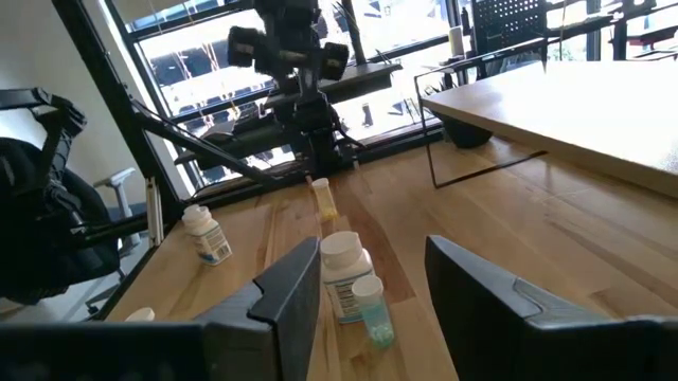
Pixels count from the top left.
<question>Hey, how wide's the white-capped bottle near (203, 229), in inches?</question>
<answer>1.6 in.</answer>
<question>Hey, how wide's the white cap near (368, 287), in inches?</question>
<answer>1.0 in.</answer>
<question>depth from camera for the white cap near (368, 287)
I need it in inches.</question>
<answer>11.5 in.</answer>
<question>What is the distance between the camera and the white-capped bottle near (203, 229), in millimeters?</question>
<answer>502 mm.</answer>
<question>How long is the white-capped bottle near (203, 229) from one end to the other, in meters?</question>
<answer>0.096 m.</answer>
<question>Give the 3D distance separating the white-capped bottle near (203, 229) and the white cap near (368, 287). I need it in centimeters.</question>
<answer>30.9 cm.</answer>
